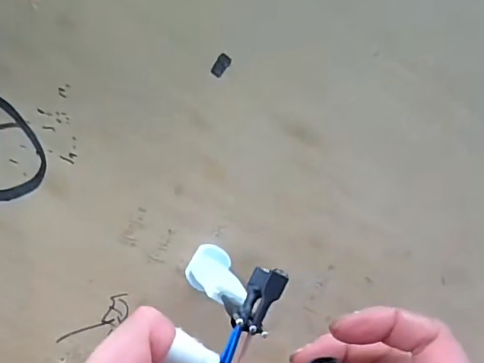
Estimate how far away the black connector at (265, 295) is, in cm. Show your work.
Edge pixels: (274, 269), (243, 330)
True size: about 2.7 cm
Apparent size = sqrt((274 - 243)^2 + (330 - 269)^2) = 68 px
Focal length: about 500 px
Depth = focal length * true size / apparent size = 500 * 2.7 / 68 = 19.9 cm
